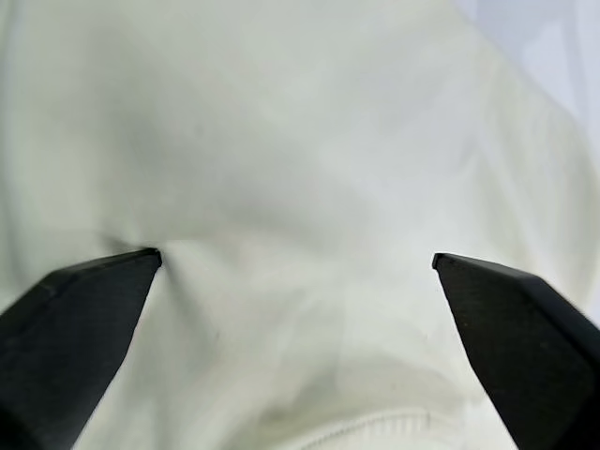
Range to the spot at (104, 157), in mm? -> The spot at (104, 157) sits about 84 millimeters away.
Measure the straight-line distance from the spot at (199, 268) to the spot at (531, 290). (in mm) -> Estimated: 91 millimeters.
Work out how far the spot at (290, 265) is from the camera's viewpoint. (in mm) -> That's 112 millimeters.
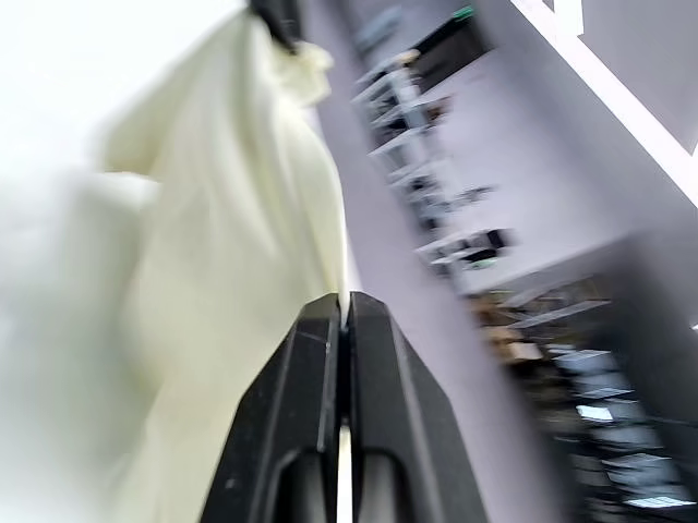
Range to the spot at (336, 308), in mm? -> The spot at (336, 308) sits about 81 millimeters away.
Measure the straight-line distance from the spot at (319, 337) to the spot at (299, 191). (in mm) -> Estimated: 64 millimeters.
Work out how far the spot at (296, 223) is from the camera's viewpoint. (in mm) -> That's 116 millimeters.
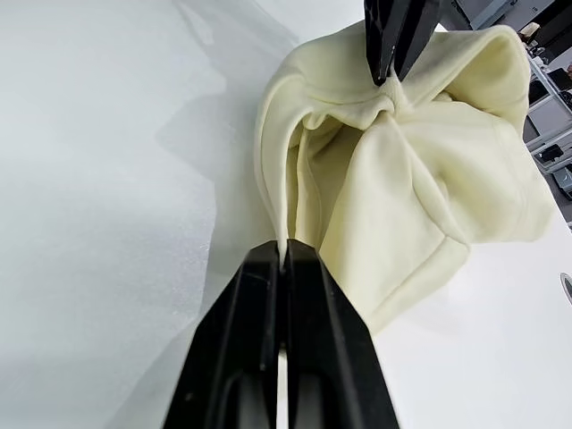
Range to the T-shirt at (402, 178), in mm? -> The T-shirt at (402, 178) sits about 124 millimeters away.
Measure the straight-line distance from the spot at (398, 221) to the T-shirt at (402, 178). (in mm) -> Estimated: 21 millimeters.
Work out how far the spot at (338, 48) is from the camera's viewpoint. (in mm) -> That's 142 millimeters.
